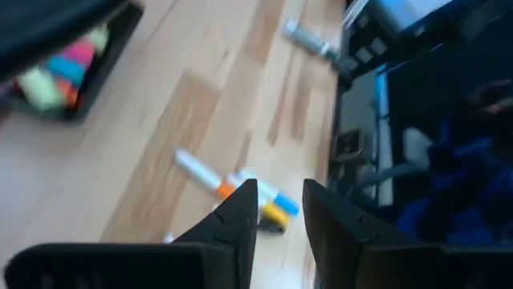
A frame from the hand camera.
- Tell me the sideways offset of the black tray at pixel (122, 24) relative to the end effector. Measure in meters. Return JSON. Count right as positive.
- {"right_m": -0.118}
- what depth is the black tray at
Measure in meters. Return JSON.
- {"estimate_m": 0.203}
